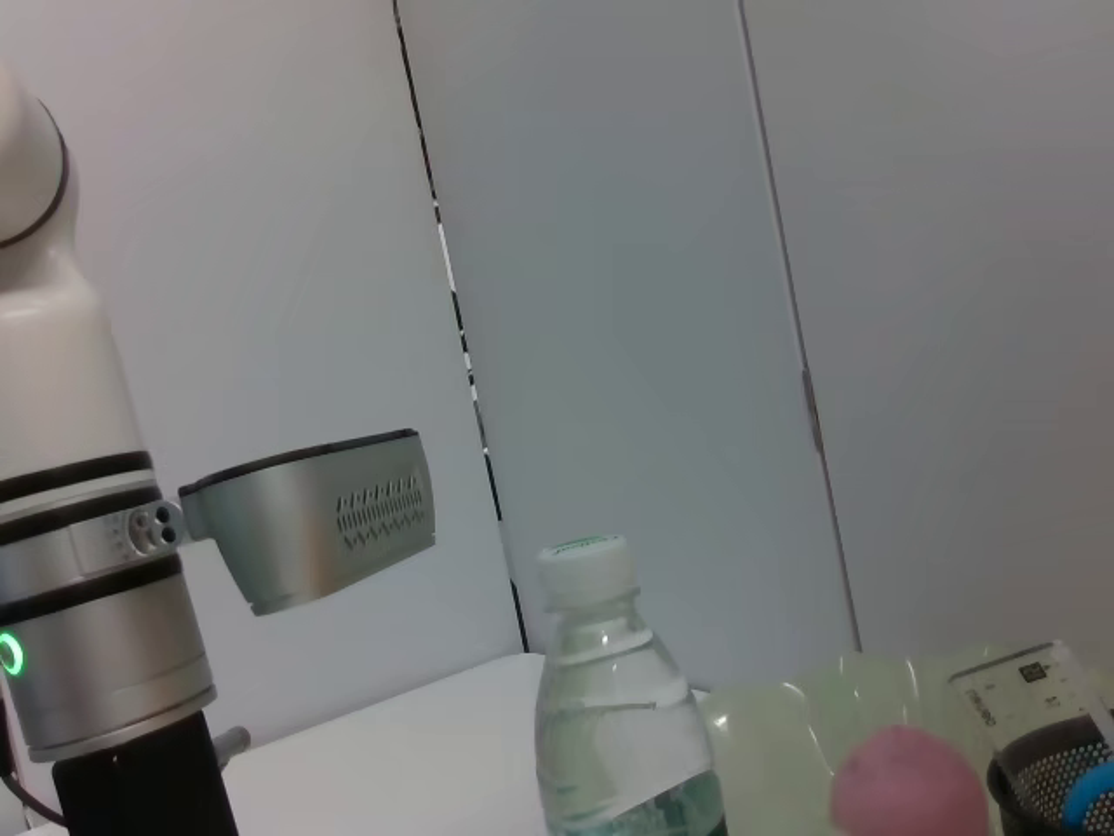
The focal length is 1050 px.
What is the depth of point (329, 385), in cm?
87.1
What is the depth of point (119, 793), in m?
0.32
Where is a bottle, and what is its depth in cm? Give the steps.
Pixel: (620, 739)
Opposite edges: (536, 706), (686, 682)
Span in pixels = sqrt((686 - 536)**2 + (706 - 682)**2) = 152 px
Real span ~ 5.1 cm
Depth = focal length * real span / span in pixels = 1050 * 5.1 / 152 = 35.2 cm
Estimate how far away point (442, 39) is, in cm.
85.9
